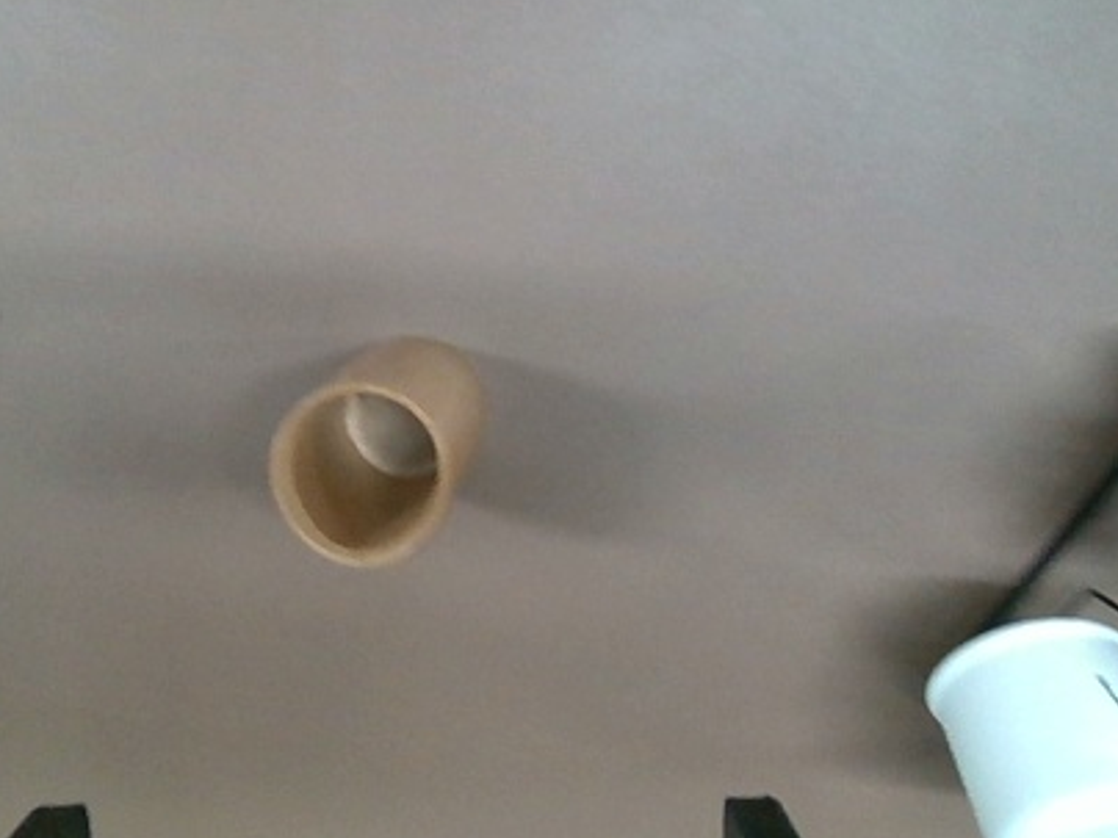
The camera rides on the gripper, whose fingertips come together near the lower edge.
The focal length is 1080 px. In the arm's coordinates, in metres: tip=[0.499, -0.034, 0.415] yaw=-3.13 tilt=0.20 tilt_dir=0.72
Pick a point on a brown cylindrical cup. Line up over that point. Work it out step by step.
Brown cylindrical cup: at (372, 454)
Going straight down, the gripper lands at: (574, 349)
Gap right in the picture ≈ -0.104 m
Gap up in the picture ≈ -0.053 m
Picture right, in the arm's axes = (cos(yaw), sin(yaw)) = (cos(-3.13), sin(-3.13)) = (-1.000, -0.012)
Picture up, in the arm's axes = (-sin(yaw), cos(yaw)) = (0.012, -1.000)
Move = gap right × picture right + gap up × picture up = -0.104 × (-1.000, -0.012) + (-0.053) × (0.012, -1.000) = (0.103, 0.054) m
Target = tip + move = (0.499, -0.034) + (0.103, 0.054) = (0.602, 0.020) m
Length of the move = √(0.103² + 0.054²) = 0.116 m
Lined up to begin with (within 0.02 m)? 0.116 ≥ 0.02, so no
